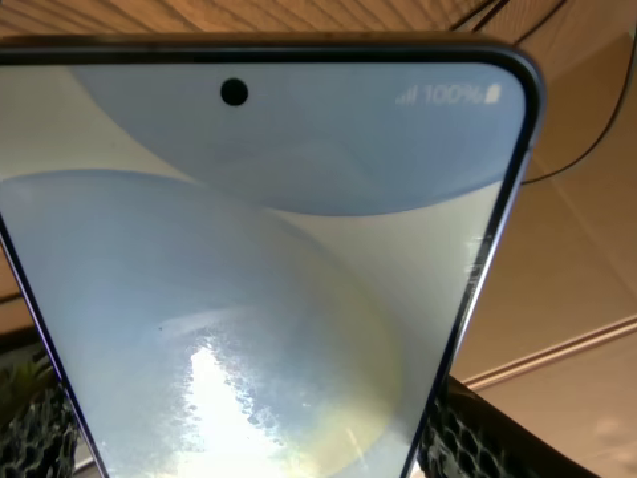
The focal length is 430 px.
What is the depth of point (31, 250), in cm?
6.9
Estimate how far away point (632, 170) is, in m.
0.739
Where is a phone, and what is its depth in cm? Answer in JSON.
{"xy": [247, 186], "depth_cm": 6.3}
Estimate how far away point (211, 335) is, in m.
0.078
